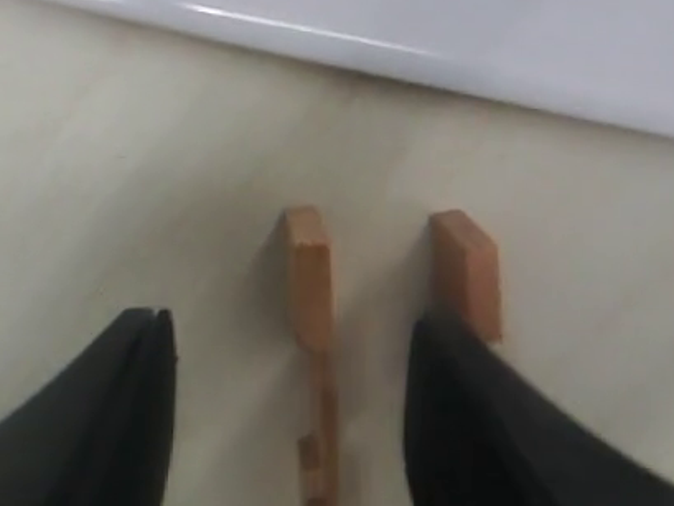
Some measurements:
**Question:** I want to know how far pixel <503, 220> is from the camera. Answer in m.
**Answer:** It's 0.167 m away.

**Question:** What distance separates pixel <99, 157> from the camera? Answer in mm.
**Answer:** About 155 mm from the camera.

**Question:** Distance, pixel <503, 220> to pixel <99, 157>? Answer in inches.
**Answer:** Approximately 3.2 in.

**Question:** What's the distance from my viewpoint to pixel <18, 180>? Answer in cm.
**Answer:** Maybe 15.5 cm.

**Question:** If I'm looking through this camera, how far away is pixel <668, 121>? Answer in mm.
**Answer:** Depth: 161 mm.

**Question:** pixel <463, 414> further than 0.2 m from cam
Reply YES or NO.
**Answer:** NO

